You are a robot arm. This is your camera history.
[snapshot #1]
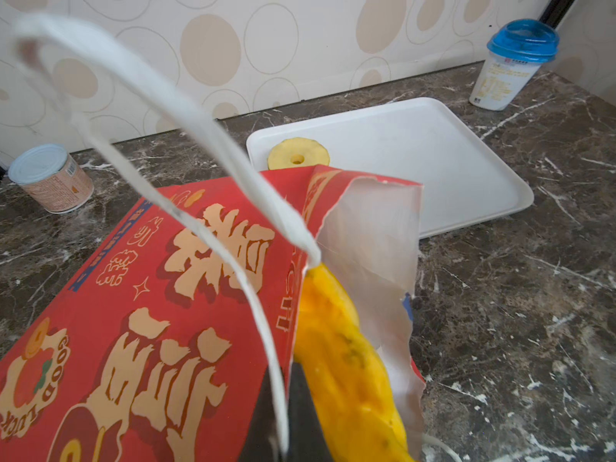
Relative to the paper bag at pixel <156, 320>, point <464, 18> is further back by 0.449 m.
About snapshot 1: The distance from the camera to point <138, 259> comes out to 0.176 m.
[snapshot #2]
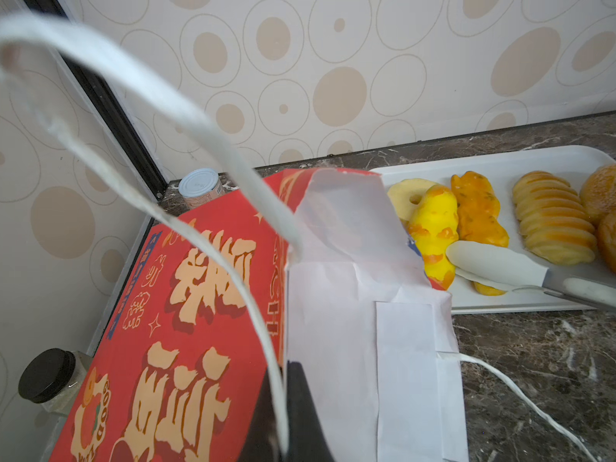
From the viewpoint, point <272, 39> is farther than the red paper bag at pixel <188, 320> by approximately 0.309 m.
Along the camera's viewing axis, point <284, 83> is 0.487 m out.
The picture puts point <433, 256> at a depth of 0.326 m.
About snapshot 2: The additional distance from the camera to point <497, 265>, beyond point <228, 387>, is 0.193 m.
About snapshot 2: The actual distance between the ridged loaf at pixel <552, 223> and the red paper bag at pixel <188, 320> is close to 0.436 m.
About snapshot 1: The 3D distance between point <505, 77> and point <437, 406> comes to 0.508 m.
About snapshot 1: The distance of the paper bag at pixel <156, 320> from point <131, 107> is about 0.470 m.
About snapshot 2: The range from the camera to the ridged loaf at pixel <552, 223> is 0.358 m.
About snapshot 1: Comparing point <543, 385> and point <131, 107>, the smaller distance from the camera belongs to point <543, 385>.
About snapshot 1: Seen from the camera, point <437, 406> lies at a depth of 0.263 m.
